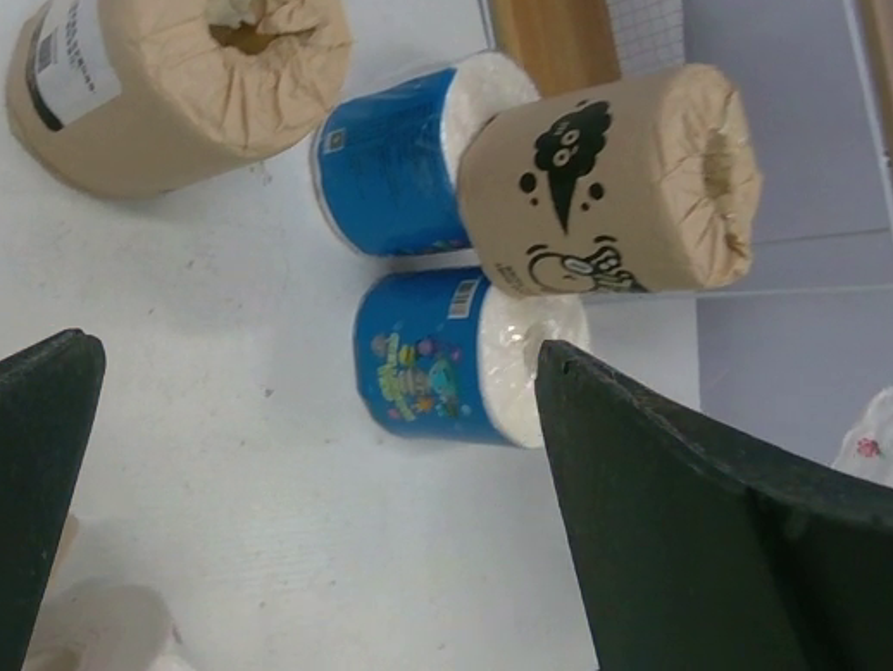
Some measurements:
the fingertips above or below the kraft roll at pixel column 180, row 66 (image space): below
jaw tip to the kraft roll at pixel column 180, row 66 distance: 16.1 cm
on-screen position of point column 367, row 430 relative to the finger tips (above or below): below
